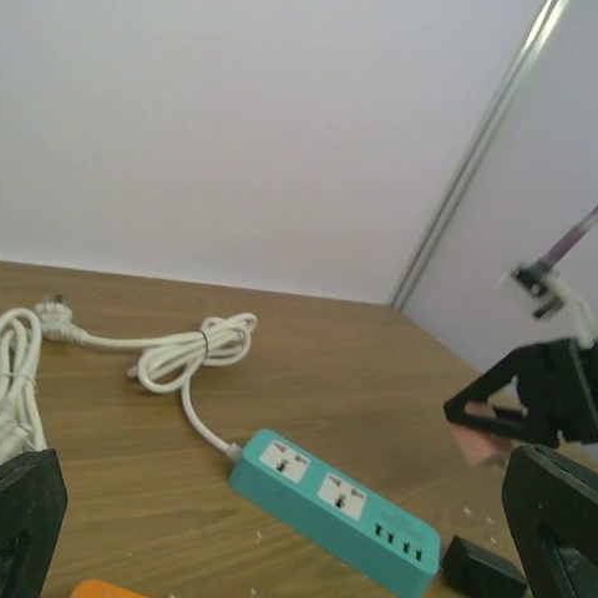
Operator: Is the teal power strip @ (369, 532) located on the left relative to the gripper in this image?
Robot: no
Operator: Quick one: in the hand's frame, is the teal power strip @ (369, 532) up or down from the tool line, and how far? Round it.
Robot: You'd move 22 cm down.
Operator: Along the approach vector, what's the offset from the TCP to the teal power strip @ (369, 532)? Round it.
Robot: Still 17 cm.
